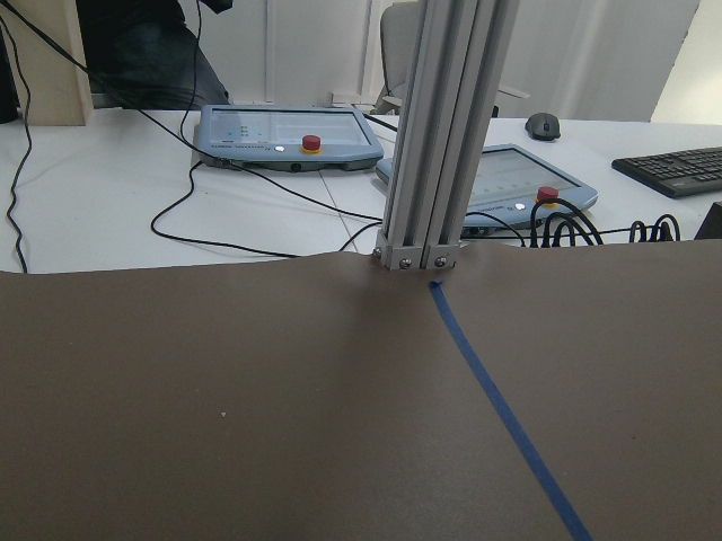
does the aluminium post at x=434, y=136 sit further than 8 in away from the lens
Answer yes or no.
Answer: yes
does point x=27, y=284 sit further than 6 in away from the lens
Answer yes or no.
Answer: yes
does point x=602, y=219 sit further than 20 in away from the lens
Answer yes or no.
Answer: yes
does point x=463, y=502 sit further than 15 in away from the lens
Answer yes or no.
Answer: no
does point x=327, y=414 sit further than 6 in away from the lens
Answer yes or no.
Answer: yes
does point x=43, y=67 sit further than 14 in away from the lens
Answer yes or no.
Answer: yes
